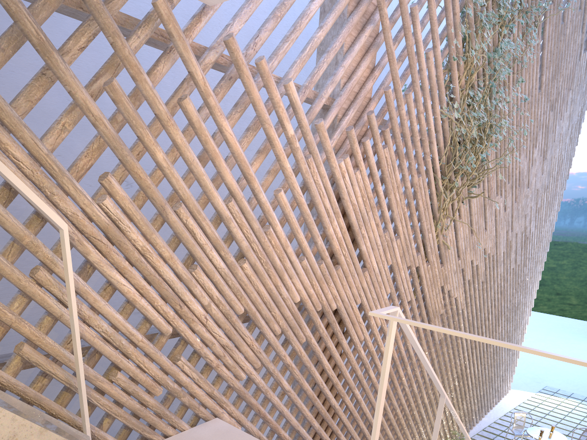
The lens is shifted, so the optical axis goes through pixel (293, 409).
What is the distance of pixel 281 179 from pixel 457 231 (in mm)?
1426

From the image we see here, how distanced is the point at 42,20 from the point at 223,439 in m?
1.09

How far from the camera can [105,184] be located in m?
1.11

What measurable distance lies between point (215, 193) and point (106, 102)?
1.77 m

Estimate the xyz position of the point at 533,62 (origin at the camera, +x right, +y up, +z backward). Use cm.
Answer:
(155, 225, -305)

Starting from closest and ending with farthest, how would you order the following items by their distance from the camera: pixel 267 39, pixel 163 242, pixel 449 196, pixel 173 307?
pixel 163 242 → pixel 173 307 → pixel 449 196 → pixel 267 39

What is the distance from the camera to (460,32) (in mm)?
2281

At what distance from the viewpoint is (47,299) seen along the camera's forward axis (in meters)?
1.07

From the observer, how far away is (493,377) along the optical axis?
17.2 ft

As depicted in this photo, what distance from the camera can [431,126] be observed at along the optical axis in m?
2.34

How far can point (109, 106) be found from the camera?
8.46 feet

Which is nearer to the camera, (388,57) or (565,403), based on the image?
(388,57)

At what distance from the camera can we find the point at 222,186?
3.26 metres

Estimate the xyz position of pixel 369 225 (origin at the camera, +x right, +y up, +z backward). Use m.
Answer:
(0.34, 0.83, -2.12)

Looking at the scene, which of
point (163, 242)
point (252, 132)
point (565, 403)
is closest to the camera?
point (163, 242)

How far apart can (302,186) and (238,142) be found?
360 mm

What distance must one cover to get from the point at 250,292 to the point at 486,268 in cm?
290

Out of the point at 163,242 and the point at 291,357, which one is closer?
the point at 163,242

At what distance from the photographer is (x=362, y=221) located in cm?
206

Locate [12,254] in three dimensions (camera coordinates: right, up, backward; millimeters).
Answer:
(-619, 343, -1041)

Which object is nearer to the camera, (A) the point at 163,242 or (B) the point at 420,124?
(A) the point at 163,242

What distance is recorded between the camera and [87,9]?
41.8 inches

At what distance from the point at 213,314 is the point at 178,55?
0.68 m
